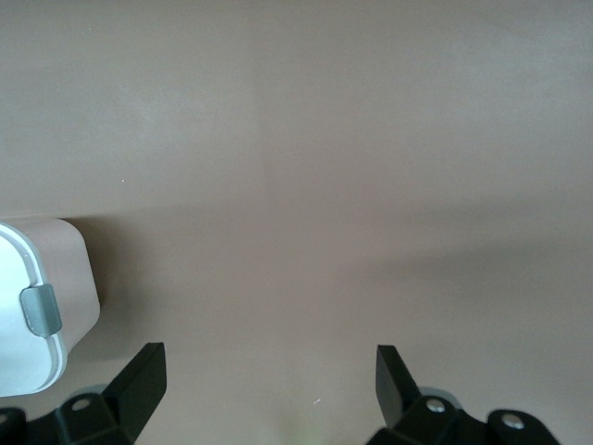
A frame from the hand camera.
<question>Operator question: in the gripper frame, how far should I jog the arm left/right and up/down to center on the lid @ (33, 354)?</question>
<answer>Left by 12.6 inches, then down by 5.4 inches.</answer>
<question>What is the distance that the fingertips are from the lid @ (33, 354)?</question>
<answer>17.4 inches.</answer>
